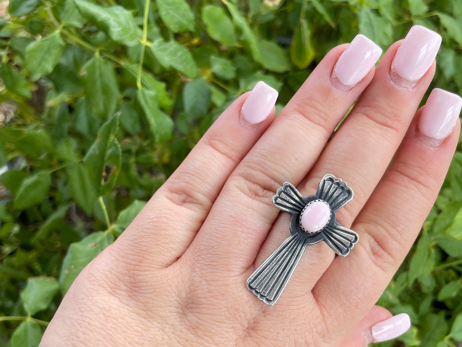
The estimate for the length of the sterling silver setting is 52 millimeters.
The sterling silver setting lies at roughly 224 millimeters from the camera.
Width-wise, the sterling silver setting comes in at 33 millimeters.
